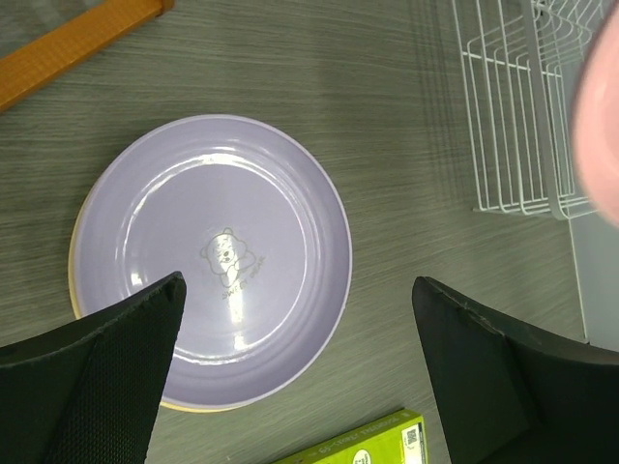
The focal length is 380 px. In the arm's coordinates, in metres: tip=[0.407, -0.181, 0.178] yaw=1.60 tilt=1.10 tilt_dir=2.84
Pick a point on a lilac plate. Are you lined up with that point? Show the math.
Lilac plate: pixel (214, 255)
Spot straight below the gripper: (197, 281)
Error right in the picture ≈ 0.011 m
Error up in the picture ≈ 0.019 m
Picture right, in the arm's axes = (cos(yaw), sin(yaw)) = (cos(1.60), sin(1.60)) = (-0.029, 1.000)
Picture up, in the arm's axes = (-sin(yaw), cos(yaw)) = (-1.000, -0.029)
Move = error right × picture right + error up × picture up = 0.011 × (-0.029, 1.000) + 0.019 × (-1.000, -0.029) = (-0.019, 0.010) m
Target = tip + move = (0.407, -0.181) + (-0.019, 0.010) = (0.388, -0.171) m
Length of the move = √((-0.019)² + 0.010²) = 0.021 m
Lined up (within 0.02 m)? 0.021 ≥ 0.02, so no
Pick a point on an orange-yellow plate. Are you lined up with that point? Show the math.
Orange-yellow plate: pixel (72, 280)
Spot straight below the gripper: (197, 281)
Error right in the picture ≈ -0.076 m
Error up in the picture ≈ 0.000 m
Picture right, in the arm's axes = (cos(yaw), sin(yaw)) = (cos(1.60), sin(1.60)) = (-0.029, 1.000)
Picture up, in the arm's axes = (-sin(yaw), cos(yaw)) = (-1.000, -0.029)
Move = error right × picture right + error up × picture up = -0.076 × (-0.029, 1.000) + 0.000 × (-1.000, -0.029) = (0.002, -0.076) m
Target = tip + move = (0.407, -0.181) + (0.002, -0.076) = (0.409, -0.257) m
Length of the move = √(0.002² + (-0.076)²) = 0.076 m
Lined up (within 0.02 m)? 0.076 ≥ 0.02, so no
